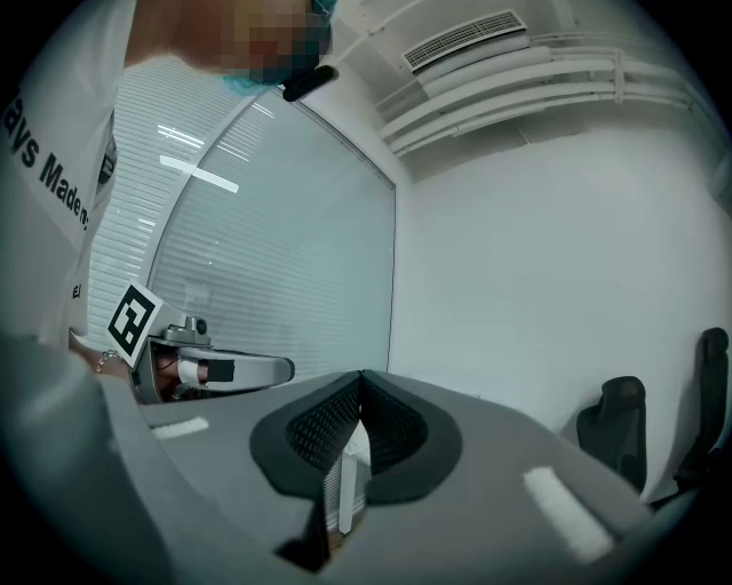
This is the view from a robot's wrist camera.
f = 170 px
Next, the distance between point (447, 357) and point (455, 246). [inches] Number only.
31.5

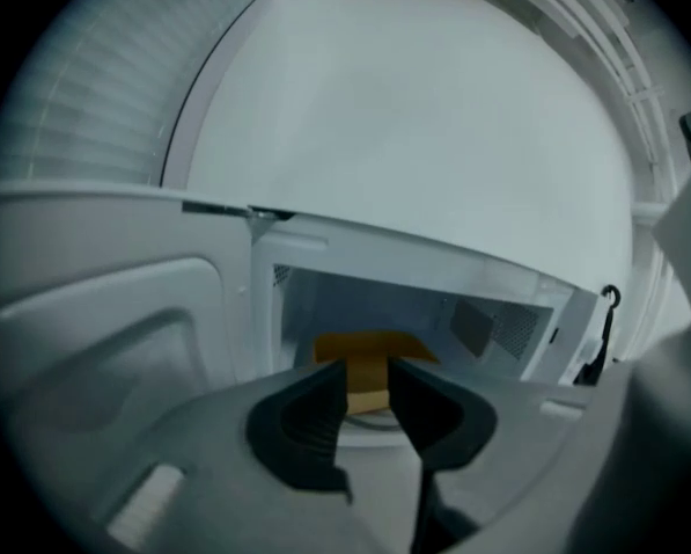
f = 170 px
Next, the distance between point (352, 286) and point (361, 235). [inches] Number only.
12.4

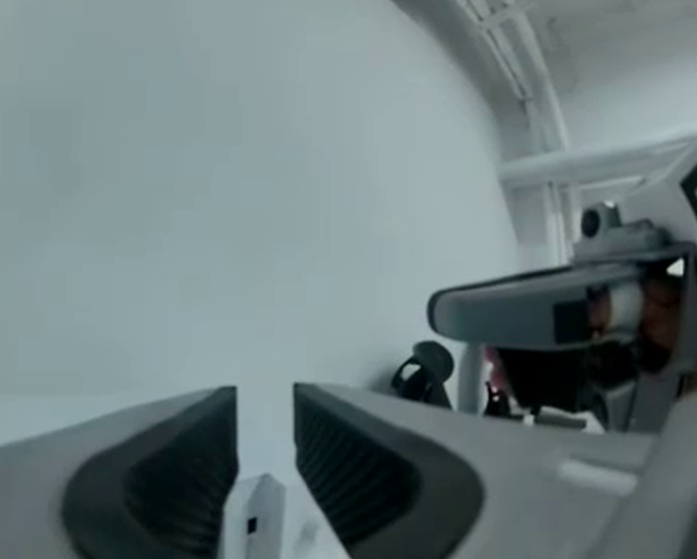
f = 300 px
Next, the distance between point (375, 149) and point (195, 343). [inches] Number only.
35.0

